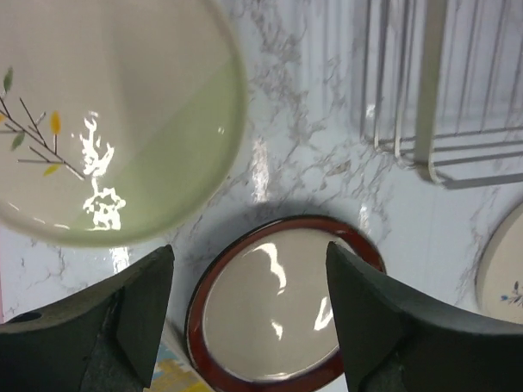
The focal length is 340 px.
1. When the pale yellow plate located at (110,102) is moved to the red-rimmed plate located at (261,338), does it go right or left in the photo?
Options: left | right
right
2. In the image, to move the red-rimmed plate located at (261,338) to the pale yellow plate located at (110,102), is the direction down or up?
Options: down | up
up
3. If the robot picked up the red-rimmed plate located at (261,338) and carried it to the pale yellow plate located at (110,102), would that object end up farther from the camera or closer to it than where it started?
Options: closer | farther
closer
